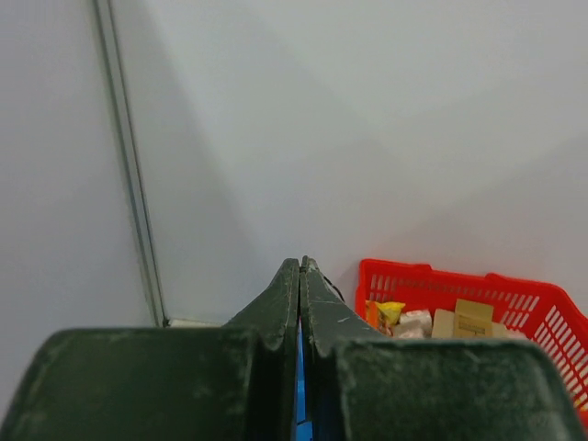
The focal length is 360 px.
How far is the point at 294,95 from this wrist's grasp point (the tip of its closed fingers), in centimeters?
53.7

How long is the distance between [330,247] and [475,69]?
0.435 m

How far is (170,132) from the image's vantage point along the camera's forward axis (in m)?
0.679

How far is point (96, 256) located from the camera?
2.099ft

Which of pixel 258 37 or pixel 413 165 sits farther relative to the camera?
pixel 413 165

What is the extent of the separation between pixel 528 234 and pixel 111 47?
2.847ft

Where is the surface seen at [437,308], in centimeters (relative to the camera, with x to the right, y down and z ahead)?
(32.4, 20.3, 83.4)

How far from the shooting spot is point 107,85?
0.613m

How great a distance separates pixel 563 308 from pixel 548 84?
0.460m

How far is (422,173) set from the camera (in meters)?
0.692

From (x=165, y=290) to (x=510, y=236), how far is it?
2.647 feet

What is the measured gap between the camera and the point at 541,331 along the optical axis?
0.791m

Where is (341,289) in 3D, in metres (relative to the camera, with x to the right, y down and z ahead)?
(0.102, 0.164, 0.859)

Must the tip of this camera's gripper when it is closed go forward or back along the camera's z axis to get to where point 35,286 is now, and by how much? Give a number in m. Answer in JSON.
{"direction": "forward", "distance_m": 0.347}

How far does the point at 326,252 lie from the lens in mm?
804

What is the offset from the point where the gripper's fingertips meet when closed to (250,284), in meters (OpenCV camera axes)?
(-0.118, 0.134, 0.720)

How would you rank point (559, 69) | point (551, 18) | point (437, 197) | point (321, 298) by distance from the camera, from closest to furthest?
point (321, 298), point (551, 18), point (559, 69), point (437, 197)

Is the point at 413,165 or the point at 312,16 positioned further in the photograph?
the point at 413,165

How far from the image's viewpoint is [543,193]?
696 mm

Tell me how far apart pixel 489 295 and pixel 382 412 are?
0.895 m

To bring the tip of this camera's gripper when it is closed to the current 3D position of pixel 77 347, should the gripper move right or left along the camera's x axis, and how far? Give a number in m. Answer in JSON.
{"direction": "left", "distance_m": 0.022}

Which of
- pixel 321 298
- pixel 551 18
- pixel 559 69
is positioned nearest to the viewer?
pixel 321 298

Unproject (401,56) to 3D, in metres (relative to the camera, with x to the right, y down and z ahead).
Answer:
(0.168, -0.270, 0.585)

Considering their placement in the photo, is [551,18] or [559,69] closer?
[551,18]

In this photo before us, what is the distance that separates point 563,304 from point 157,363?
928mm

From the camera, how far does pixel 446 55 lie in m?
0.580

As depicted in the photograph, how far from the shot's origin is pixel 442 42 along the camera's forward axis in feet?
1.867
